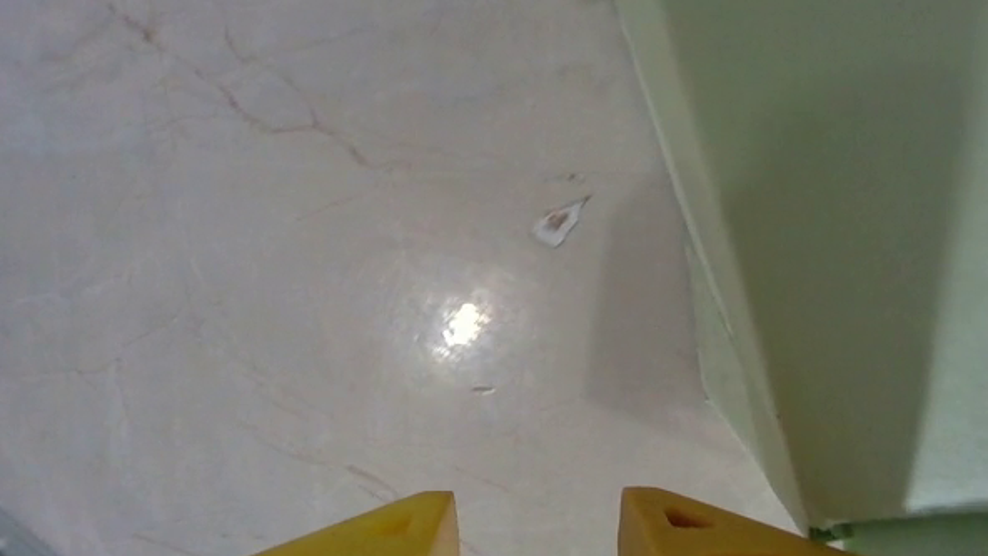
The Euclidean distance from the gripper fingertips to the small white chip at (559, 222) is 0.048m.
